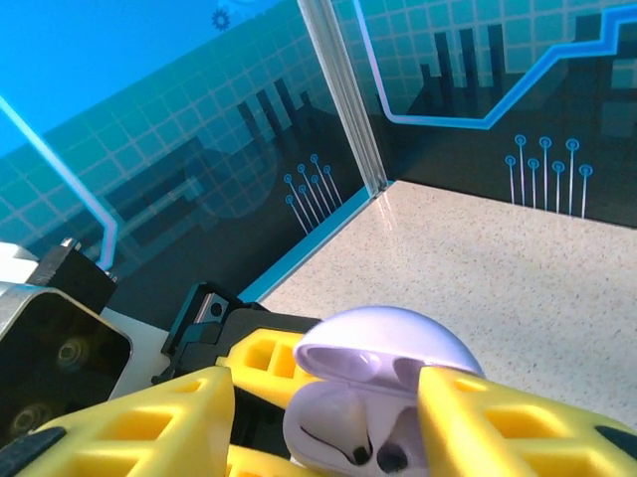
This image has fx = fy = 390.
Estimate from the photo: is the earbud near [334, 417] within 3 cm of the gripper's fingertips in a straight line?

Yes

Hey, in this wrist-cam shot, is the earbud down or up from the lid?

Down

